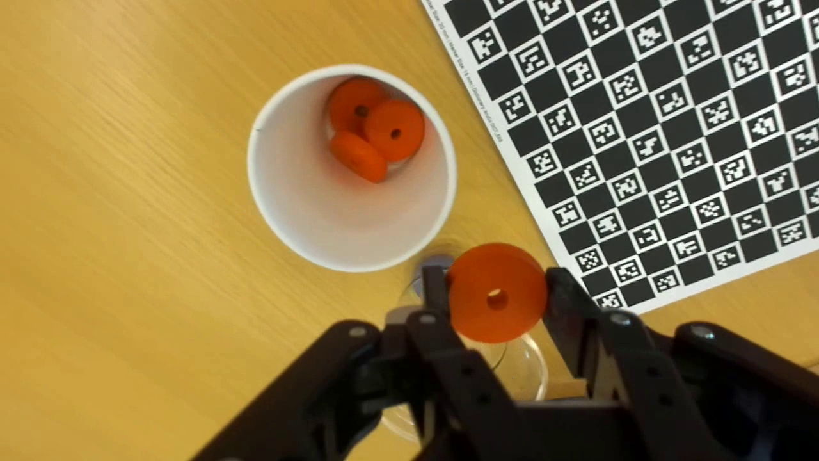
Q: Panning which way, right or left, would be a mistake if you want the patterned board near column 647, row 97 centred in the shot?
A: left
Q: Which way should the patterned board near column 647, row 97 slide to reach the farther side edge of the photo, right or left?
A: left
